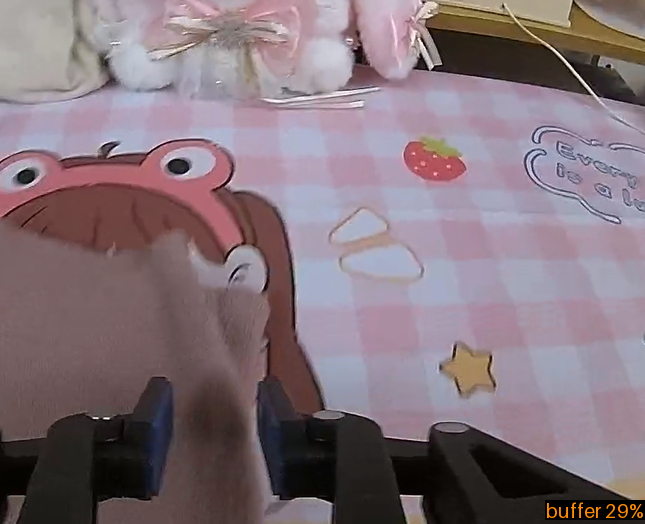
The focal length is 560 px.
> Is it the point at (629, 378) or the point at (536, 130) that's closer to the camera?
The point at (629, 378), I think.
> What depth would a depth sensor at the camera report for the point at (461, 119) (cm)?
I'd say 36.0 cm.
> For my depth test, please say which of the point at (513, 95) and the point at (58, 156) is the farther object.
That's the point at (513, 95).
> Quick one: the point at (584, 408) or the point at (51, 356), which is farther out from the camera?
My answer is the point at (584, 408).
